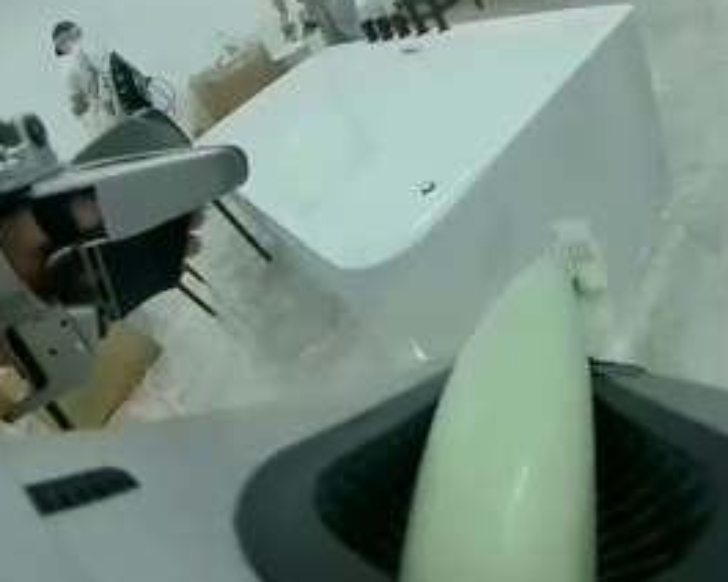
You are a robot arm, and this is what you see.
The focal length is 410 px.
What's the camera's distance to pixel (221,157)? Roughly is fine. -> 23 cm
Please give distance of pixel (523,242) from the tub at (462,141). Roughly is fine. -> 18 cm
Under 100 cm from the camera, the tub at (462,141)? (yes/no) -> Yes
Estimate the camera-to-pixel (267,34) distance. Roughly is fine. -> 367 cm
